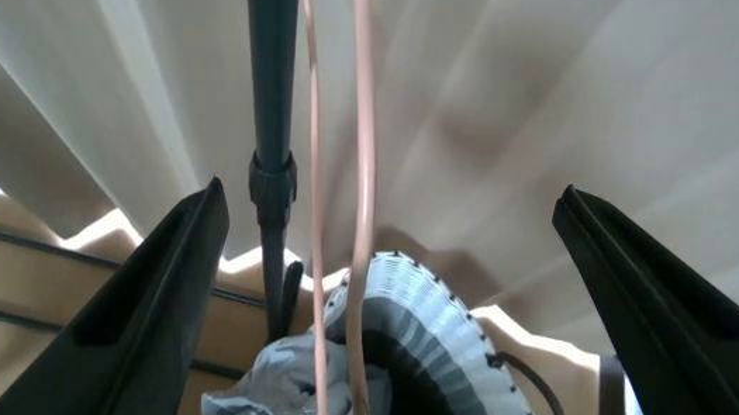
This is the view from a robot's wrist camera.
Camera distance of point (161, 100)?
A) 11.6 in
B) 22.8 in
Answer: B
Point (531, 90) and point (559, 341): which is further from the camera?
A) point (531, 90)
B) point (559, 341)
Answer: B
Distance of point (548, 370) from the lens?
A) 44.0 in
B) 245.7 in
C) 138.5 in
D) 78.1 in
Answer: A
